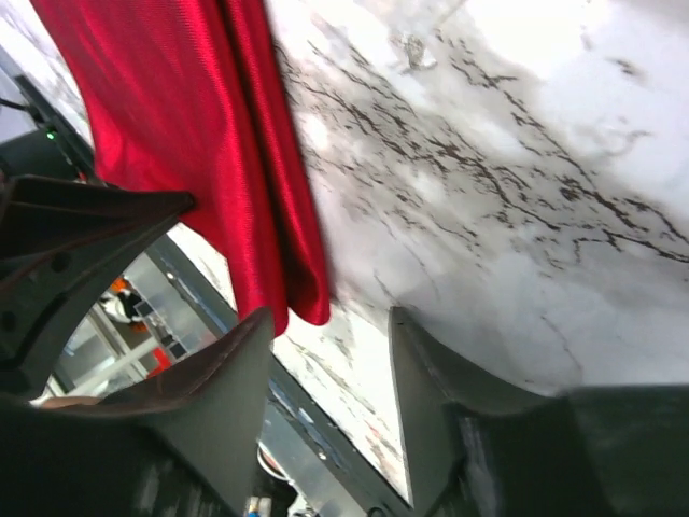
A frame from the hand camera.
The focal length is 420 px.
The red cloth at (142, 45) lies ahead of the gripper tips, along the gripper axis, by 9.9 cm.
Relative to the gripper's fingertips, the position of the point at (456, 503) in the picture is lower.
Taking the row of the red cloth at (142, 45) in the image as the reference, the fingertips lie below it.
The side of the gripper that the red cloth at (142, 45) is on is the left.
